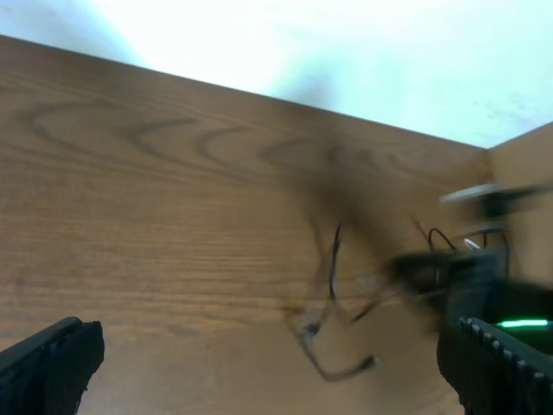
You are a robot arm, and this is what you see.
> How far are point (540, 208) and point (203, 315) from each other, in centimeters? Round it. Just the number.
83
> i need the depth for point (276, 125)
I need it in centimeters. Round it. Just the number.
61
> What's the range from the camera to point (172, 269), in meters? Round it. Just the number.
0.46
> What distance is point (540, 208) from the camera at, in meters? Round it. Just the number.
0.87
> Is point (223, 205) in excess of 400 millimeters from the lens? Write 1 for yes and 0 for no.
1
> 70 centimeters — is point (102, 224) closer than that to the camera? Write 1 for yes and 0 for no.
1
